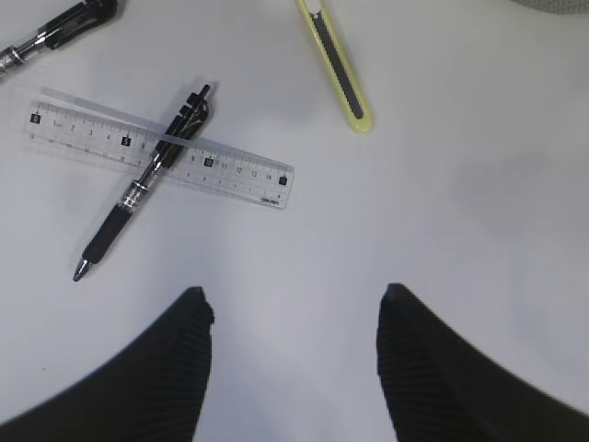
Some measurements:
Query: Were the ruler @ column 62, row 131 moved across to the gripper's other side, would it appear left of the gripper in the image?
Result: no
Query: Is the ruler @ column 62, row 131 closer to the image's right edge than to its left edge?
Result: no
